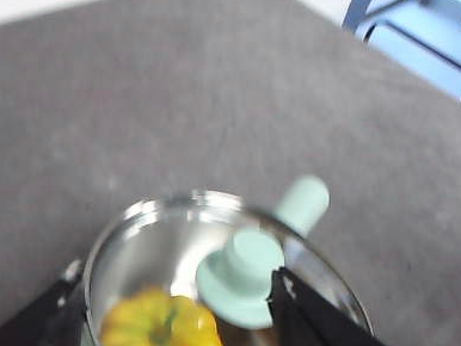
**Question:** In the direction the gripper is pointing, how far off is the yellow pumpkin?
a) 4.9 cm
b) 8.1 cm
c) 13.6 cm
**Answer:** c) 13.6 cm

**Question:** Is the yellow pumpkin right of the gripper or left of it?
a) right
b) left
**Answer:** b) left

